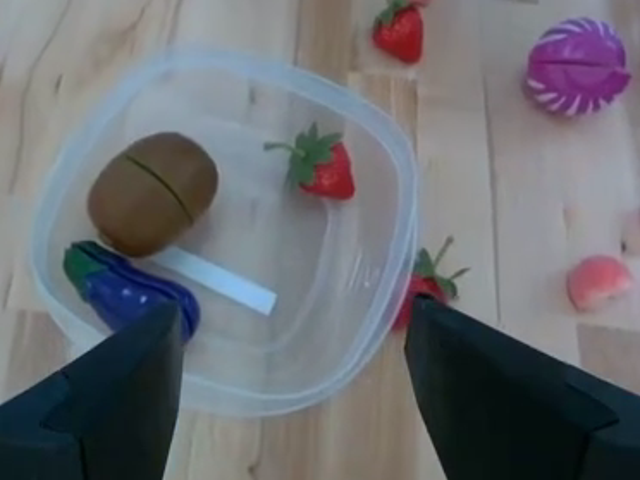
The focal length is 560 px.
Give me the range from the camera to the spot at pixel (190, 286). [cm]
Roughly 28.2 cm.
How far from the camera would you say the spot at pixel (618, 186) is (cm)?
Its depth is about 36.2 cm.
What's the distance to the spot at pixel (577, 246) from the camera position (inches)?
I'd say 13.4 in.
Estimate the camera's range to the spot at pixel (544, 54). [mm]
I'd say 348 mm.
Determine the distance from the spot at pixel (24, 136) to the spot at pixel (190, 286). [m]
The distance is about 0.133 m.
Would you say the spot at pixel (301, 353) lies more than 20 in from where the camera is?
Nope.
